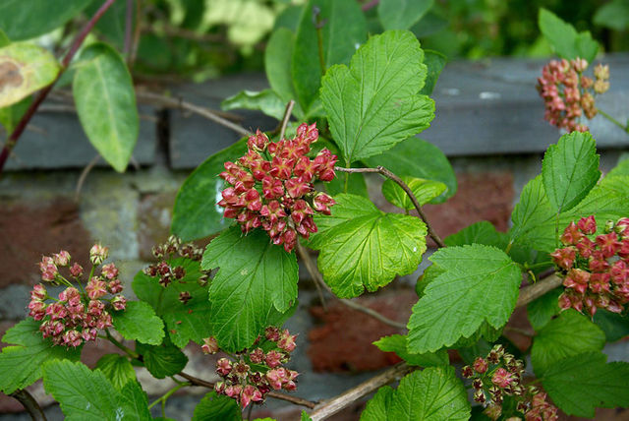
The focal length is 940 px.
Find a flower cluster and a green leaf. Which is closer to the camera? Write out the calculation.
Flower cluster: at (278, 186), depth ≈ 42.1 cm
Green leaf: at (377, 95), depth ≈ 46.6 cm
Comparison: 42.1 < 46.6
Answer: flower cluster
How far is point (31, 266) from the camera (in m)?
0.66
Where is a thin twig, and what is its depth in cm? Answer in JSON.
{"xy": [405, 369], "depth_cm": 51.7}
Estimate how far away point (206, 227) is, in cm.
56.0
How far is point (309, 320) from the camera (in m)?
0.69
